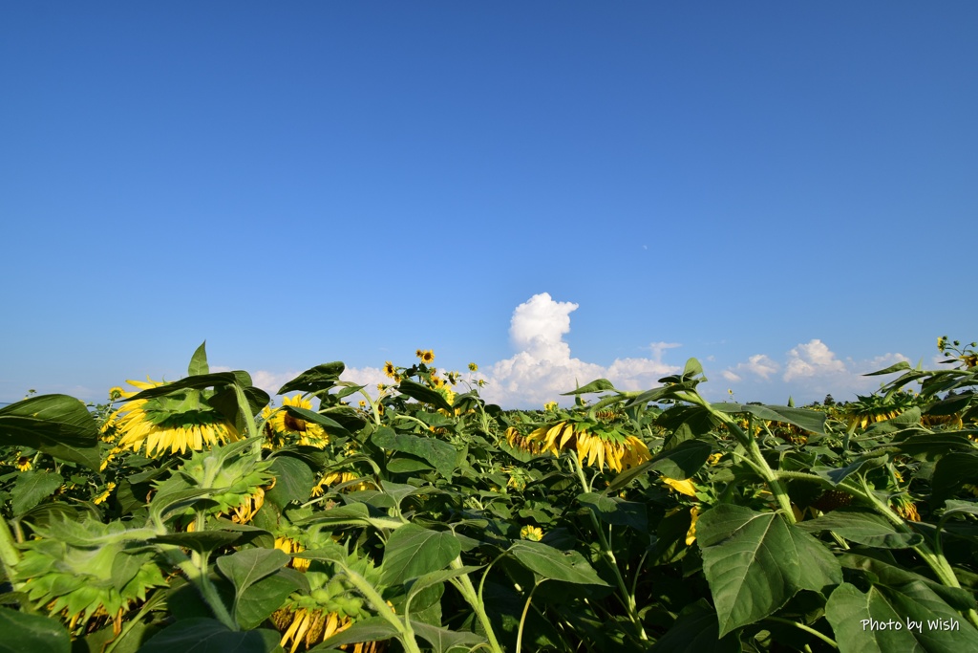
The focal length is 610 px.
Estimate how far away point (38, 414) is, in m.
0.883
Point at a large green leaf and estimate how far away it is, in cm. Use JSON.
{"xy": [757, 563], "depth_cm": 83.5}
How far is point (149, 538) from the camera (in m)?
0.702
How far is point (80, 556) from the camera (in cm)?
66.8
